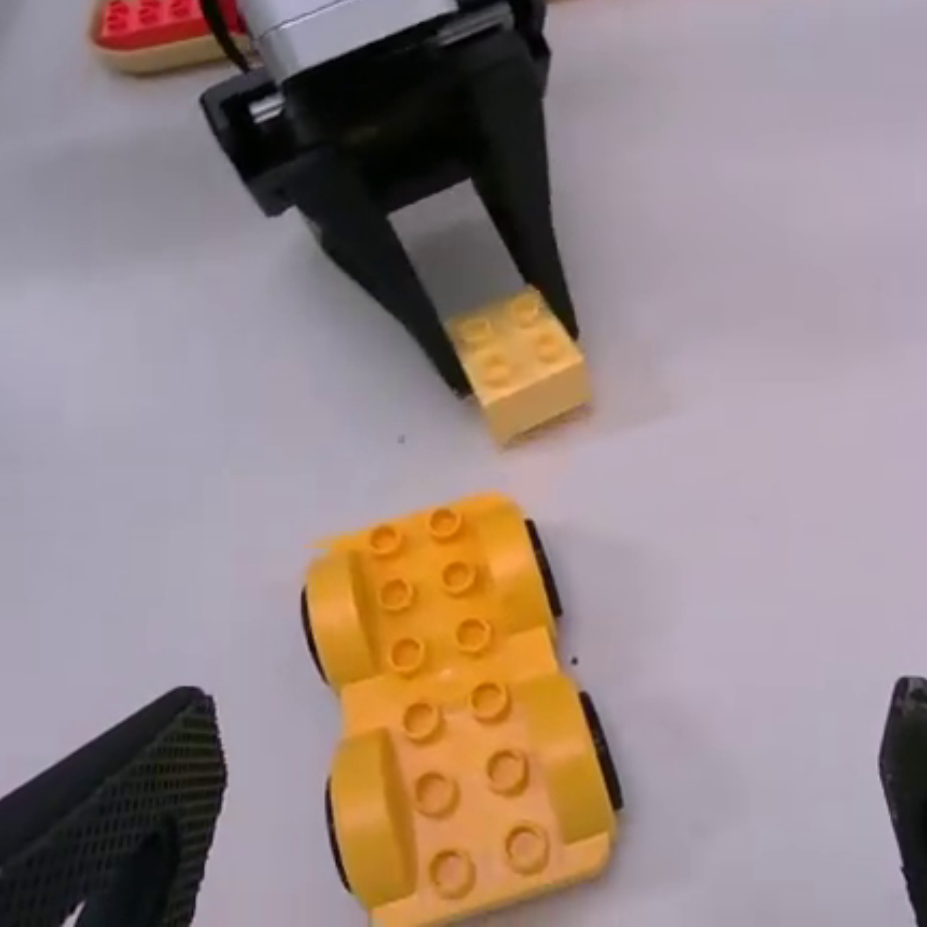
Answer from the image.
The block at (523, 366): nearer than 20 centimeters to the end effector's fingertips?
yes
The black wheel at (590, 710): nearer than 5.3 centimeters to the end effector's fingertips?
no
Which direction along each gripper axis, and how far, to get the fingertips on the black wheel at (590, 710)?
right by 1.0 centimeters, down by 6.8 centimeters, forward by 7.2 centimeters
